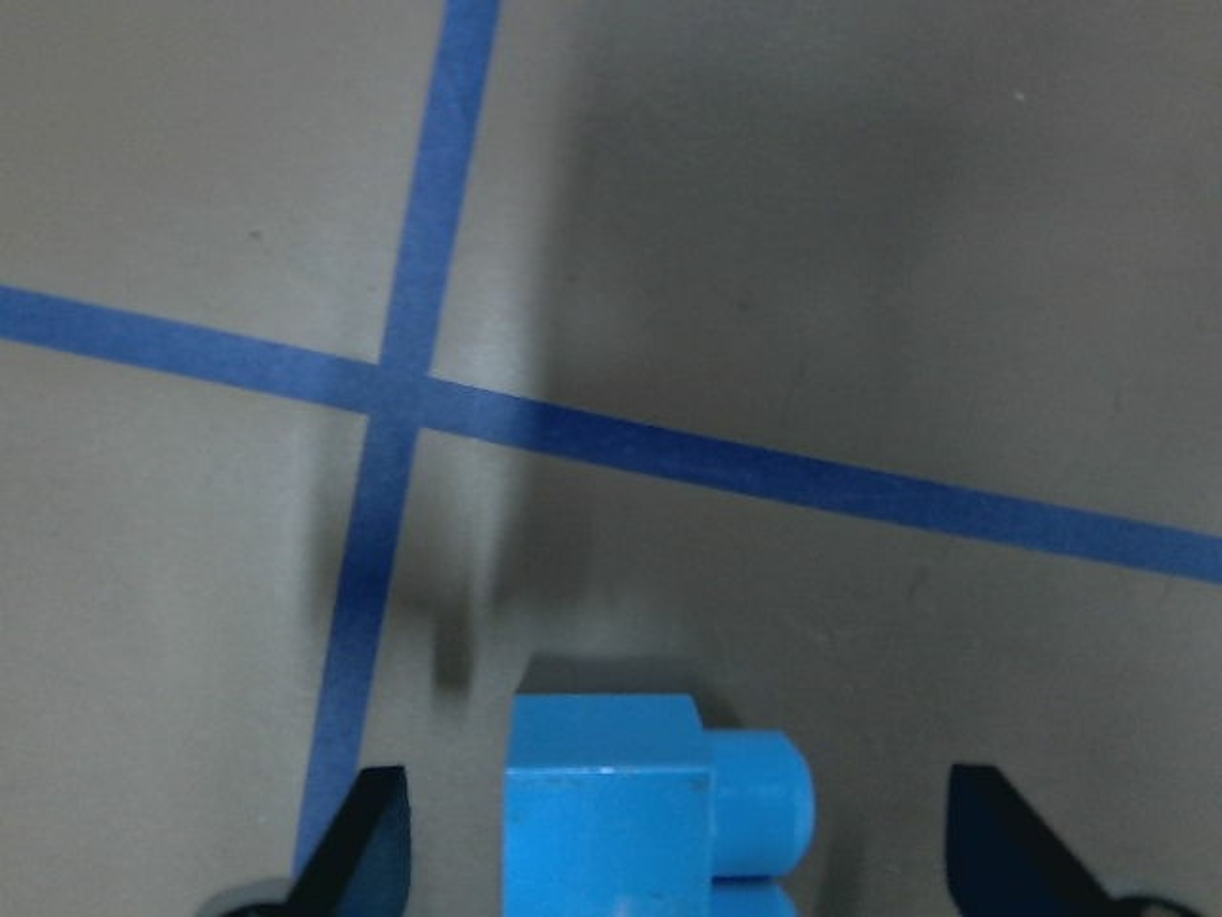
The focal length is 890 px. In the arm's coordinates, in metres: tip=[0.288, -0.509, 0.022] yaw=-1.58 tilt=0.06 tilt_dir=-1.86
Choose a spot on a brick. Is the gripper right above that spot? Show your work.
Brick: pixel (610, 803)
Going straight down, the gripper lands at: (684, 779)
Gap right in the picture ≈ -0.013 m
Gap up in the picture ≈ -0.002 m
Picture right, in the arm's axes = (cos(yaw), sin(yaw)) = (cos(-1.58), sin(-1.58)) = (-0.009, -1.000)
Picture up, in the arm's axes = (-sin(yaw), cos(yaw)) = (1.000, -0.009)
Move = gap right × picture right + gap up × picture up = -0.013 × (-0.009, -1.000) + (-0.002) × (1.000, -0.009) = (-0.002, 0.013) m
New position = tip + move = (0.288, -0.509) + (-0.002, 0.013) = (0.286, -0.496) m
Length of the move = √((-0.002)² + 0.013²) = 0.013 m
Lined up (within 0.02 m)? 0.013 < 0.02, so yes
